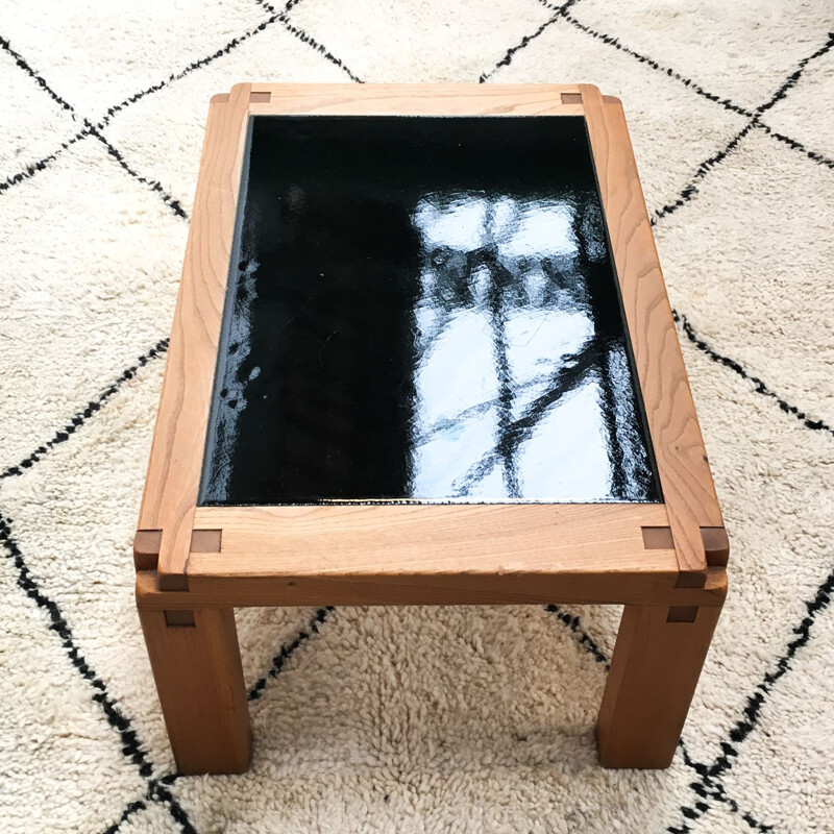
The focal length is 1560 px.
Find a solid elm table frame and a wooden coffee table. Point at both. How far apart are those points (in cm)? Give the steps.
Solid elm table frame: at (426, 537), depth ≈ 173.4 cm
Wooden coffee table: at (426, 392), depth ≈ 187.3 cm
Offset across the image ≈ 16.4 cm
Depth offset = 187.3 - 173.4 = 13.9 cm
Straight-line distance = √(offset across the image² + depth offset²) = √(16.4² + 13.9²) = 21.5 cm
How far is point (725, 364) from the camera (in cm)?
246.8
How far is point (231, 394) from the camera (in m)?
1.861
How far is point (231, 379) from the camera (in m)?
1.876
